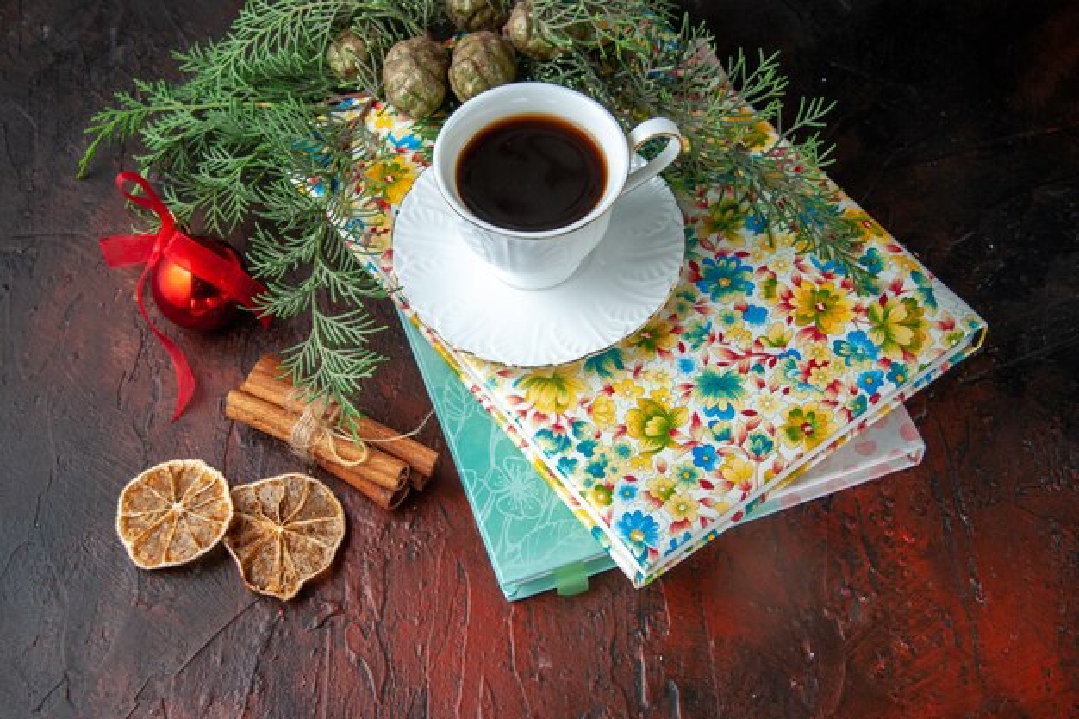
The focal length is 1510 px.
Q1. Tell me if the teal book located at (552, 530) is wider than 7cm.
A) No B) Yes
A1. B

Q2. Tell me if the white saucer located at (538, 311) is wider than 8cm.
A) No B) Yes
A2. B

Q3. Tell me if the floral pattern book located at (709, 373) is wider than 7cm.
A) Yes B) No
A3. A

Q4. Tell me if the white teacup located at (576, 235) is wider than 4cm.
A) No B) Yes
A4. B

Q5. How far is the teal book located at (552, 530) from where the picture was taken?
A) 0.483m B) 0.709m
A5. B

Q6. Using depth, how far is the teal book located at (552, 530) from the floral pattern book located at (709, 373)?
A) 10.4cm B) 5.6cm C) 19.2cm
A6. A

